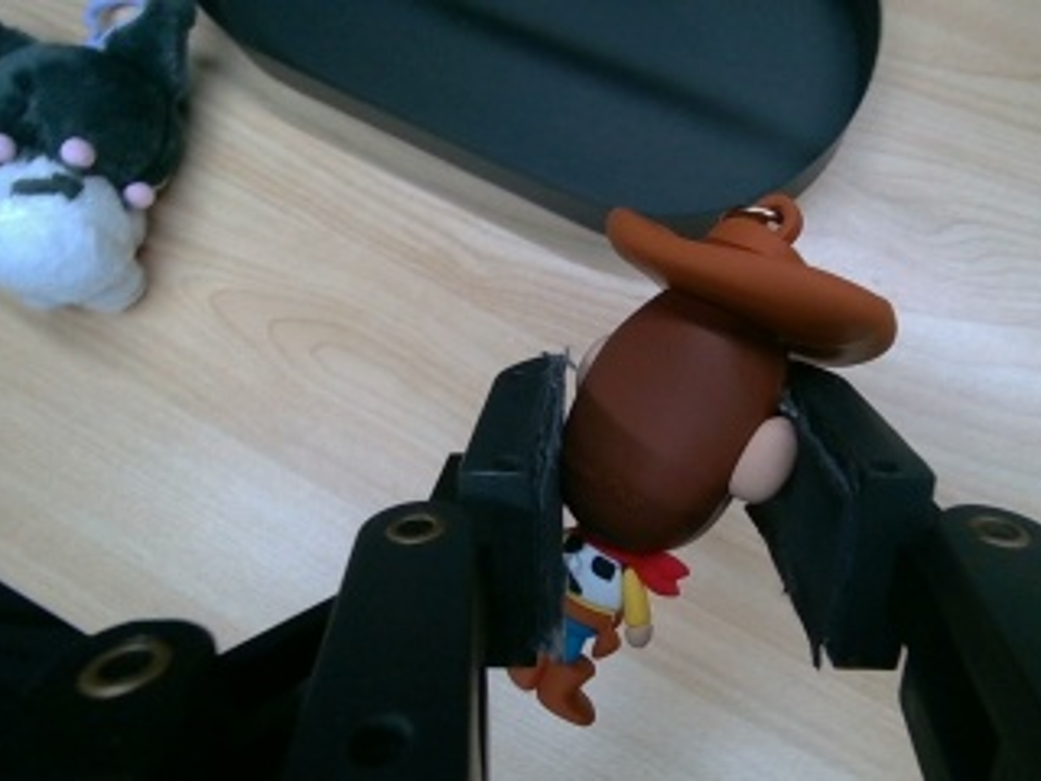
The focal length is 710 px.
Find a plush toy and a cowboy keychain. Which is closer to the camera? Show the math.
Plush toy: pixel (73, 105), depth ≈ 25.9 cm
Cowboy keychain: pixel (678, 431), depth ≈ 8.7 cm
Compare the depths: 8.7 < 25.9
Answer: cowboy keychain
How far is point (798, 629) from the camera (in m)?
0.252
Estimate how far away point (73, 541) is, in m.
0.279
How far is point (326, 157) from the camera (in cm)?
29.6
